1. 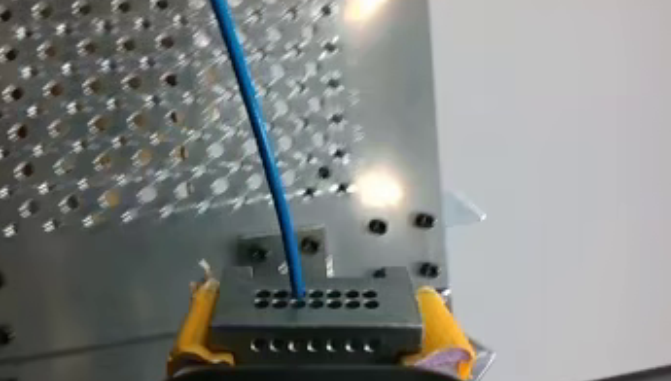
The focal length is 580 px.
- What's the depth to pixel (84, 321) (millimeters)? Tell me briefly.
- About 312 millimeters.
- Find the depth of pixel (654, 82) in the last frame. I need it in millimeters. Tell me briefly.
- Around 397 millimeters.
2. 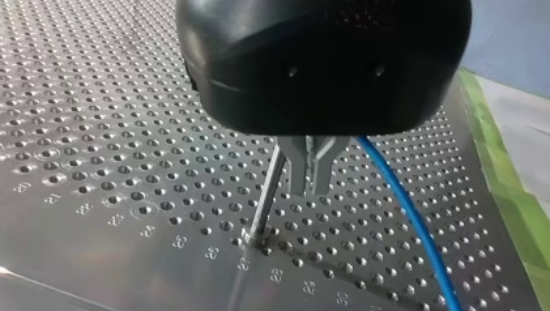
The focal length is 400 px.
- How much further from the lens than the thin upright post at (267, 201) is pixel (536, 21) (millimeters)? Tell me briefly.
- By about 734 millimeters.
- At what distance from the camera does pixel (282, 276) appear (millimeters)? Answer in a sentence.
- Pixel (282, 276) sits about 230 millimeters away.
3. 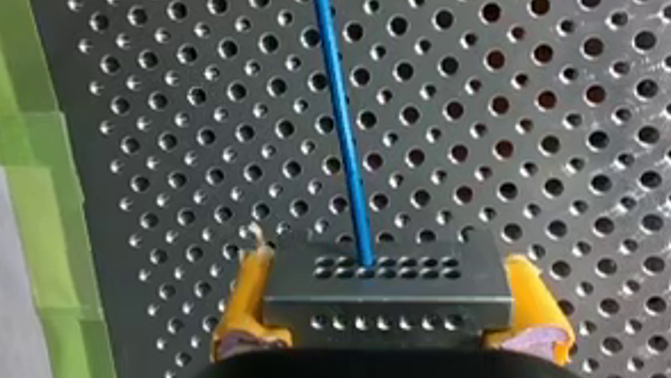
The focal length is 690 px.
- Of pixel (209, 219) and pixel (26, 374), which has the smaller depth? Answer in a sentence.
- Pixel (209, 219) is closer.
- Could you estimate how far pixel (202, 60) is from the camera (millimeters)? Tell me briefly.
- Close to 324 millimeters.
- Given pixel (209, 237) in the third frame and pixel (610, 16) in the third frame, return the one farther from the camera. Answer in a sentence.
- I'd go with pixel (209, 237) in the third frame.
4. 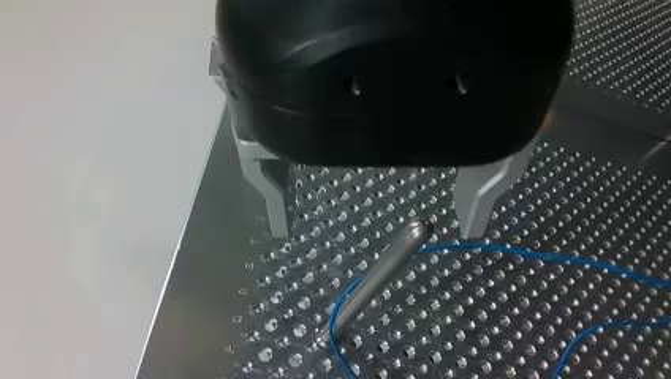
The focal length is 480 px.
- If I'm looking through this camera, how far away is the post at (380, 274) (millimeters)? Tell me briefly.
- 239 millimeters from the camera.
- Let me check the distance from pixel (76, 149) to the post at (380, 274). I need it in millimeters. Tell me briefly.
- roughly 255 millimeters
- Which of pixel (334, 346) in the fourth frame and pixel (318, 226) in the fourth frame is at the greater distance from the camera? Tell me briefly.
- Pixel (318, 226) in the fourth frame.
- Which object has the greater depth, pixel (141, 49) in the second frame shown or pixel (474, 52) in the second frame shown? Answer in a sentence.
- Pixel (474, 52) in the second frame shown is the farther one.
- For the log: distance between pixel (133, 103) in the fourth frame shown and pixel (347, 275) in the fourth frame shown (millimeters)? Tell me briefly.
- 225 millimeters
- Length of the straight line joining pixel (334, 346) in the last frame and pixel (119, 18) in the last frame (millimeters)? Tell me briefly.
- Around 355 millimeters.
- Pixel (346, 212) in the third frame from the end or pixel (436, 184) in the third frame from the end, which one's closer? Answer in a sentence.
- Pixel (346, 212) in the third frame from the end is in front.
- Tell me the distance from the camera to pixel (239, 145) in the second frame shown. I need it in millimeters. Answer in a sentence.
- It's 341 millimeters away.
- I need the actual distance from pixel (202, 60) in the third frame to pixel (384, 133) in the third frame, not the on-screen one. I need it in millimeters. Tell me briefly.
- approx 92 millimeters
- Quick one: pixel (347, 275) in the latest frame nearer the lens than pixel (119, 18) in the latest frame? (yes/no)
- yes
